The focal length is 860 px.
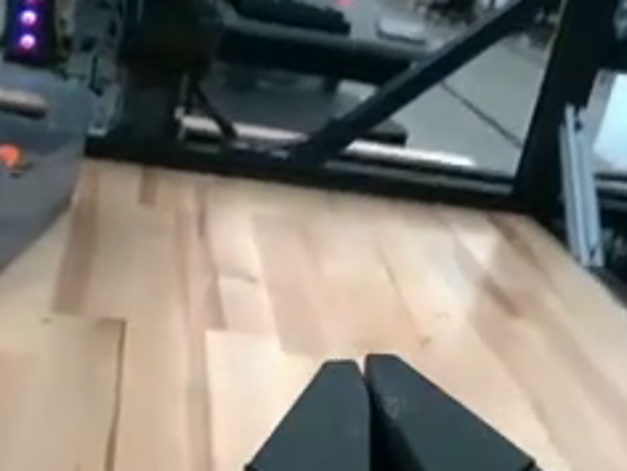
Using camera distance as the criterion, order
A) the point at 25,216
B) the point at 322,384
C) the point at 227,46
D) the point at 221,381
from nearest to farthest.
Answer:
the point at 322,384
the point at 221,381
the point at 25,216
the point at 227,46

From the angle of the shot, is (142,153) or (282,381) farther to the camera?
(142,153)

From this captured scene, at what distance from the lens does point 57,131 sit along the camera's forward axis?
24.36 inches

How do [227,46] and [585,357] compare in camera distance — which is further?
[227,46]

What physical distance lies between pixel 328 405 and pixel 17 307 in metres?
0.413

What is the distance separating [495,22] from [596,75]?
108 mm

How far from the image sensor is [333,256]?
62.8 centimetres

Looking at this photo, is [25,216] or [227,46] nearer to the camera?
[25,216]

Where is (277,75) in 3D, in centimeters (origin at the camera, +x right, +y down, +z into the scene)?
(-5.3, -22.8, 123.5)

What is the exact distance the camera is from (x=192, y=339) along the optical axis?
1.557 ft

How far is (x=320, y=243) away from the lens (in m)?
0.646

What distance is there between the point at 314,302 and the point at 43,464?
0.762 ft

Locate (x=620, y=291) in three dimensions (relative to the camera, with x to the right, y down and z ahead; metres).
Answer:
(0.237, 0.043, 0.676)

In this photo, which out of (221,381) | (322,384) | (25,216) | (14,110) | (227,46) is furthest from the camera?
(227,46)

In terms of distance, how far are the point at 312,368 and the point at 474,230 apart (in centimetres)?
31.3

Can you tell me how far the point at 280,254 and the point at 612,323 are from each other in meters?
0.238

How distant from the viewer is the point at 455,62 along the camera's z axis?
745 mm

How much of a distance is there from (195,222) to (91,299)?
0.157 metres

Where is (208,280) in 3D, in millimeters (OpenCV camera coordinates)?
(-68, 29, 549)

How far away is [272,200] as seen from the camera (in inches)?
28.24

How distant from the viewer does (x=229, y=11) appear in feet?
3.916

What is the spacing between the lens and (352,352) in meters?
0.498

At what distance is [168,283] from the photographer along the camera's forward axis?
533 mm
